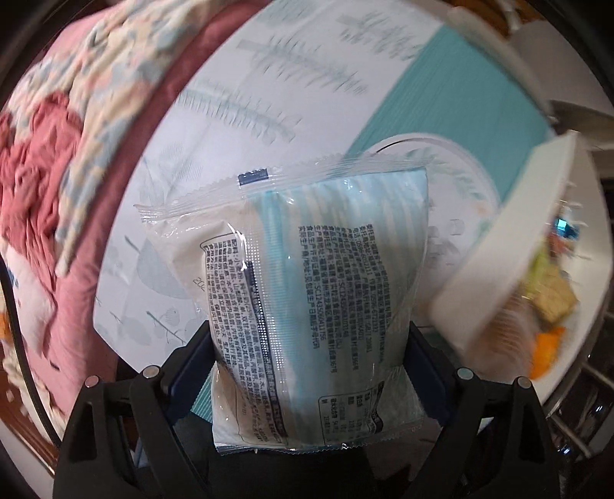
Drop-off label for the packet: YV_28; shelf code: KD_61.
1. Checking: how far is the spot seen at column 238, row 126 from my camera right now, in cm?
The depth is 17.9 centimetres.
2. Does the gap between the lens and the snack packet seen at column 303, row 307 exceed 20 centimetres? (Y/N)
N
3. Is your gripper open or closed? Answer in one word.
Open
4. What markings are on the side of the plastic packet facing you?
It has blocks of small, dark printed text over pale blue and white stripes.
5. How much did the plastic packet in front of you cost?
I can't tell its price.
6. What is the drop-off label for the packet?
The drop-off label for the packet is YV_28.
